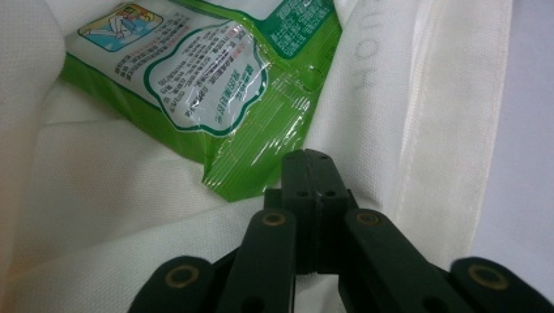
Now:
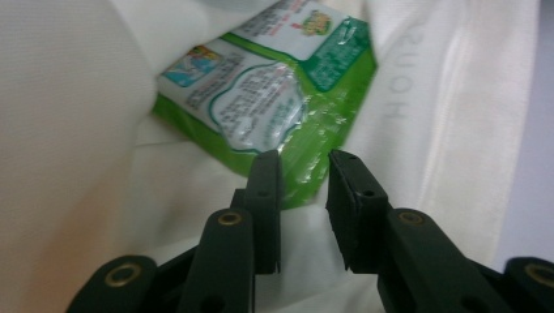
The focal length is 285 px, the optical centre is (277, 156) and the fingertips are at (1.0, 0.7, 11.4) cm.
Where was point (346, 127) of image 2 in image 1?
[313, 101]
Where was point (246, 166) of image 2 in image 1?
[195, 147]
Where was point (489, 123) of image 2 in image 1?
[466, 81]
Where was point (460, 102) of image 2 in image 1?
[435, 62]
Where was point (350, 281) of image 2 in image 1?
[325, 280]
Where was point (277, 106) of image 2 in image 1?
[231, 73]
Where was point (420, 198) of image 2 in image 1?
[396, 176]
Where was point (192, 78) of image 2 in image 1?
[123, 42]
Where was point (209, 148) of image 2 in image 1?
[147, 126]
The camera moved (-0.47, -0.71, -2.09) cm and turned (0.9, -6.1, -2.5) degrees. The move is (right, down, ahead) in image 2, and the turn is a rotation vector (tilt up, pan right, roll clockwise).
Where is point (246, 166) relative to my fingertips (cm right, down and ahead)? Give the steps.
In image 1: (195, 147)
Lens distortion: small
Without the rotation = (195, 147) rotated by (-0.9, 6.1, 2.5) degrees = (227, 149)
Disparity in x = 227 - 246 = -19 px
Pixels from centre = 227 - 277 = -50 px
Depth = (focal length * move right - pixels from centre * move ahead) / disparity = (285 * (-0.47) - (-50) * (-2.09)) / (-19) = (-133.95 - 104.5) / (-19) = -238.45 / (-19) = 12.5 cm
Right of the camera = (x - centre x) * depth / focal length = (246 - 277) * 12.5 / 285 = -1.4 cm
Down from the camera = (y - centre y) * depth / focal length = (166 - 156) * 12.5 / 285 = 0.4 cm
From the fingertips = (right, down, depth) - fingertips = (-1.4, 0.4, 12.5) - (1.0, 0.7, 11.4) = (-2.4, -0.3, 1.1) cm
Is that point where the fingertips would close? maybe
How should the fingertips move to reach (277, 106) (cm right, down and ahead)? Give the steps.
In image 1: (231, 73)
Lens distortion: small
Without the rotation = (231, 73) rotated by (-0.9, 6.1, 2.5) degrees = (265, 77)
Disparity in y = 77 - 106 = -29 px
Pixels from centre = 77 - 156 = -79 px
Depth = (focal length * move down - pixels from centre * move ahead) / disparity = (285 * (-0.71) - (-79) * (-2.09)) / (-29) = (-202.35 - 165.11) / (-29) = -367.46 / (-29) = 12.7 cm
Right of the camera = (x - centre x) * depth / focal length = (277 - 277) * 12.7 / 285 = 0.0 cm
Down from the camera = (y - centre y) * depth / focal length = (106 - 156) * 12.7 / 285 = -2.2 cm
From the fingertips = (right, down, depth) - fingertips = (0.0, -2.2, 12.7) - (1.0, 0.7, 11.4) = (-1.0, -2.9, 1.3) cm
Is that point where the fingertips would close? no
